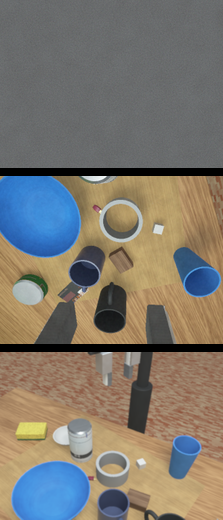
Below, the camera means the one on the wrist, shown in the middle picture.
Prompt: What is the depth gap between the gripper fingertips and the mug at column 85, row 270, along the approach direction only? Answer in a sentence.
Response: The fingertips would draw even with the mug at column 85, row 270 after a forward move of 28.1 cm.

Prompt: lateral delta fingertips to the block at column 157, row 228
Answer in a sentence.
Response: The lateral move that lines the hand up with the block at column 157, row 228 is 7.5 cm to the right.

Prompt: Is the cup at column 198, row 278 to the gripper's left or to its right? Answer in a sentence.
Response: To grasp the cup at column 198, row 278, the jaws have to slide right.

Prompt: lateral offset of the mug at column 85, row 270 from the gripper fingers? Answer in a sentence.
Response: Taken left-right from the claw, the mug at column 85, row 270 is located 10.4 cm to the left.

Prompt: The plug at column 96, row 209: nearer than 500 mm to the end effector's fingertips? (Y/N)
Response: Y

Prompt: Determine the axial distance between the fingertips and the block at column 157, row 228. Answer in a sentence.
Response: Along where the gripper points, the separation between its tips and the block at column 157, row 228 is 27.5 cm.

